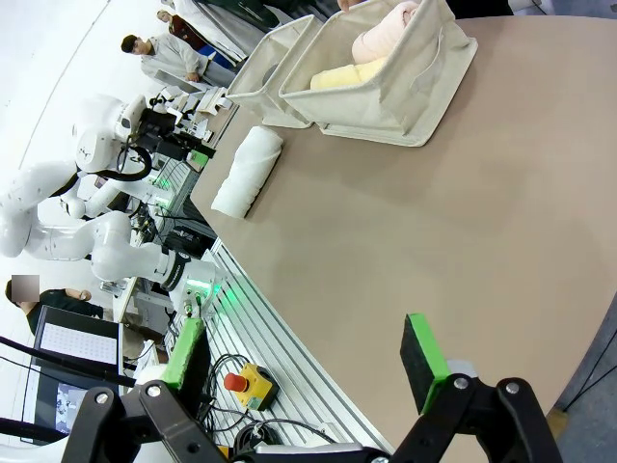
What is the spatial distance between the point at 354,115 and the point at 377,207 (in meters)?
0.136

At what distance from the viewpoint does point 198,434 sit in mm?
73

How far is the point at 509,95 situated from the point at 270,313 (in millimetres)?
682

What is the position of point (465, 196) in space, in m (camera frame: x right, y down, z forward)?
(0.182, -0.050, 0.377)

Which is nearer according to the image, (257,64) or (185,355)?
(185,355)

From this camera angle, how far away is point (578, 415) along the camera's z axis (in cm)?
52.1

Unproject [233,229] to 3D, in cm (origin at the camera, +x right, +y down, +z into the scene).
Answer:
(-17.6, -2.3, 79.8)

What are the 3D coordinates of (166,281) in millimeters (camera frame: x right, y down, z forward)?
(-449, 133, 1024)

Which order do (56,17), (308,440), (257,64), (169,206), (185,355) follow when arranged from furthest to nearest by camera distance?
(56,17) → (169,206) → (257,64) → (308,440) → (185,355)

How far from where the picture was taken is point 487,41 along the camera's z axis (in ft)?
1.394

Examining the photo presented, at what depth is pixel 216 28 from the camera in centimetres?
185.5

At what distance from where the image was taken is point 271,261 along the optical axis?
625 millimetres

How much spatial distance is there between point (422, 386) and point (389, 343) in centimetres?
29.2

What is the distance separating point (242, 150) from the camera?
29.34 inches

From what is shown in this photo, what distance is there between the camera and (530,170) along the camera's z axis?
1.052ft

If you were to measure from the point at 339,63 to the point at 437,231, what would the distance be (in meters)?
0.423

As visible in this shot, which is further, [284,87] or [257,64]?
[257,64]

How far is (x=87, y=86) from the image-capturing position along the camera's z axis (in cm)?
334.6

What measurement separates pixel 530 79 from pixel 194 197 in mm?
1062

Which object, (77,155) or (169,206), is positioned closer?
(77,155)

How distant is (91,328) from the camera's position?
1.171 meters

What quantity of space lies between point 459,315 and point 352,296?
0.509ft

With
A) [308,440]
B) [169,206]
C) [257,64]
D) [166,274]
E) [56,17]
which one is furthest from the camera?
[56,17]
